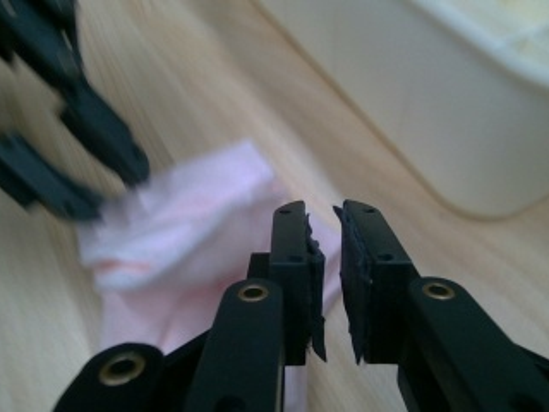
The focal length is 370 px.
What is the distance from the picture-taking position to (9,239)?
16.8 cm

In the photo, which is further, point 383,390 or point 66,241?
point 66,241

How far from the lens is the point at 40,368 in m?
0.136

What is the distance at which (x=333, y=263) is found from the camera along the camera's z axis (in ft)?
0.496

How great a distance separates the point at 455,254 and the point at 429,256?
0.037ft

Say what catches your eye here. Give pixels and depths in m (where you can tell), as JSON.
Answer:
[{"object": "tray wall", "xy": [446, 112], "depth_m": 0.137}, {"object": "cloth", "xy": [179, 213]}]

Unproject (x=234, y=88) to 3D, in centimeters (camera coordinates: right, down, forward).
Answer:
(-2.3, -6.9, 22.0)

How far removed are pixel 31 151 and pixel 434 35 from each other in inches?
5.55

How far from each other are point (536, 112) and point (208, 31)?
21.3 centimetres

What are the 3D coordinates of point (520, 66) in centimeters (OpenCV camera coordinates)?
(7.0, -4.0, 10.1)

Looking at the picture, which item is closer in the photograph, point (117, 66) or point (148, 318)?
point (148, 318)

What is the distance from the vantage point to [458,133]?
136 millimetres

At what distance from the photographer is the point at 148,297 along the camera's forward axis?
0.130 meters

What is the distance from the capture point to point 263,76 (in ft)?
0.740

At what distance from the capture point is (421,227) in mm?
162

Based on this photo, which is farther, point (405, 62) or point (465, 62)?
point (405, 62)

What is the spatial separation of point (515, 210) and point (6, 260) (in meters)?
0.219

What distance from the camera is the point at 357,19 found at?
0.161 metres
